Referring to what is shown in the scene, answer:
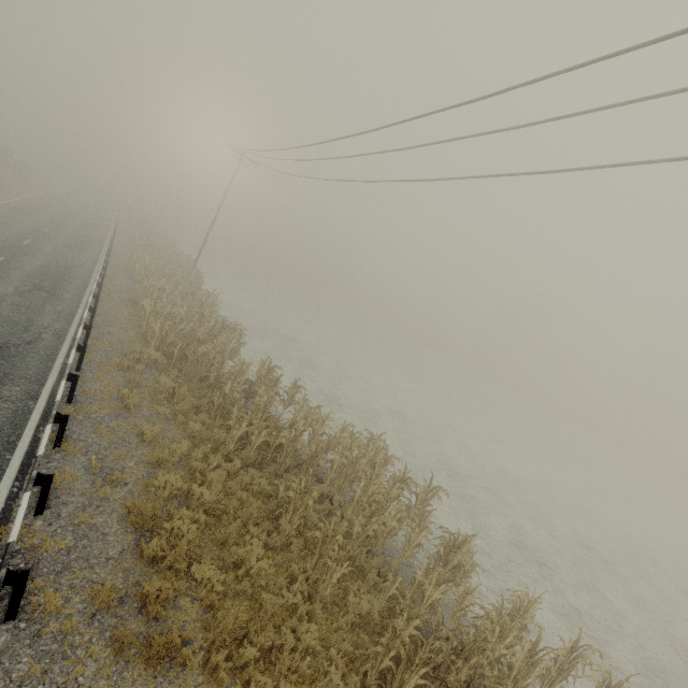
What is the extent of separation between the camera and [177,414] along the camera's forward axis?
11430mm

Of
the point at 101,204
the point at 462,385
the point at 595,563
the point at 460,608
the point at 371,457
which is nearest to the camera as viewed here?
the point at 460,608

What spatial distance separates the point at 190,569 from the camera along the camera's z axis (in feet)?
22.7

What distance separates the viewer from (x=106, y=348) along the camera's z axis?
44.1ft

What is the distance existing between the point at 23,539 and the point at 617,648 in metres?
15.8

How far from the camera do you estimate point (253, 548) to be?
298 inches

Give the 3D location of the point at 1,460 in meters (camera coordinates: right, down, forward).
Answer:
(-7.11, 2.42, 7.15)

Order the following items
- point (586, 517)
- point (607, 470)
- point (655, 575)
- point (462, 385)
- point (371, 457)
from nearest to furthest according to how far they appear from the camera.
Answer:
point (371, 457)
point (655, 575)
point (586, 517)
point (607, 470)
point (462, 385)

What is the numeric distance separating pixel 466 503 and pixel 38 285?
851 inches

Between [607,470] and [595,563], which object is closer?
[595,563]

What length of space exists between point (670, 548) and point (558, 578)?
14920mm

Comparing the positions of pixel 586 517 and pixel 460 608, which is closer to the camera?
pixel 460 608

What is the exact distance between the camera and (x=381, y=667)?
6227mm

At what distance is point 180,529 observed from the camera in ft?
23.3

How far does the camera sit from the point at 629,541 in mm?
19016

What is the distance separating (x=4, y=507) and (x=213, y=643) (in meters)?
4.57

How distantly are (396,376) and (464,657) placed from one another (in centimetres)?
2708

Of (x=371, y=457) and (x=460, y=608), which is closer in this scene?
(x=460, y=608)
